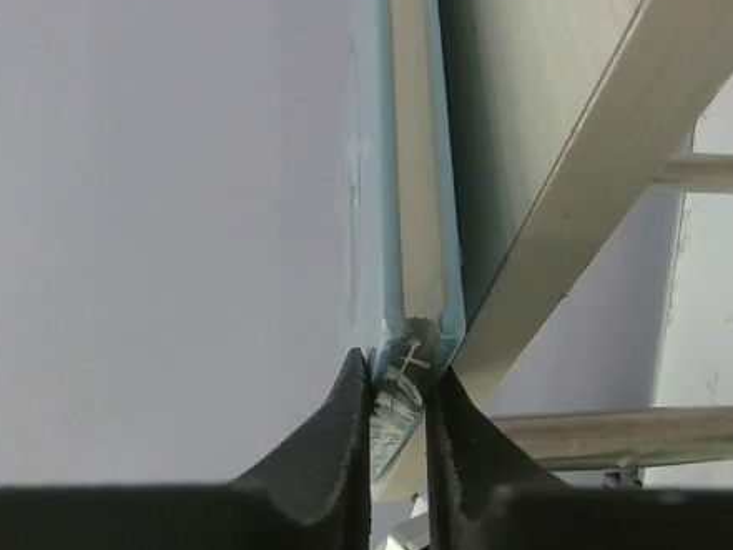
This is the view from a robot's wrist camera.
(1) Depth of pixel (x=338, y=175) from the viewer?
Solution: Pixel (x=338, y=175) sits about 65.8 cm away.
(2) Quick check: how far is pixel (x=4, y=228) from pixel (x=516, y=255)?
Solution: Best guess: 64.2 cm.
(3) distance from pixel (x=366, y=404) to pixel (x=722, y=29)?
Solution: approx 7.7 cm
(4) how far away is pixel (x=532, y=4) from pixel (x=338, y=175)
Solution: Close to 57.1 cm.
(5) What depth would a depth sensor at the camera report for pixel (x=366, y=404)?
Solution: It's roughly 11.2 cm from the lens.
(6) How far into the scene is pixel (x=481, y=221), counting from the camera?
Solution: The camera is 11.8 cm from pixel (x=481, y=221).
(7) What distance separates pixel (x=4, y=228) from the camera?
Solution: It's roughly 63.1 cm from the lens.
